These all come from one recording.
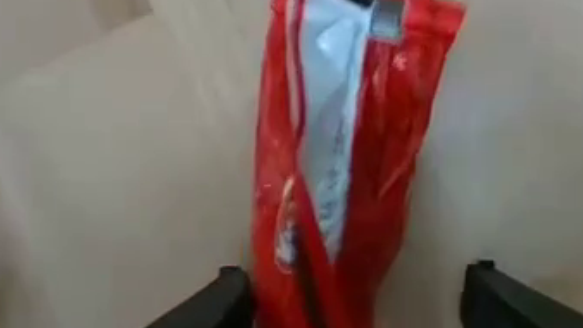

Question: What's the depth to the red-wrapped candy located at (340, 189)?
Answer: 91 millimeters

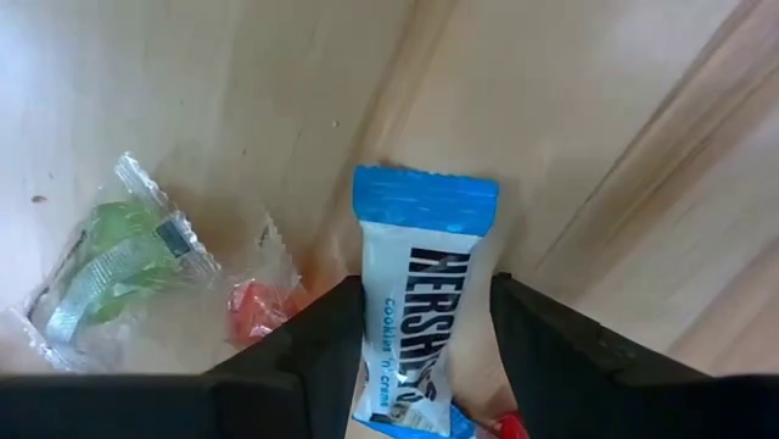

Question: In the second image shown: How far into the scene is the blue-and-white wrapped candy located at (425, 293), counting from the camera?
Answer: 102 millimeters

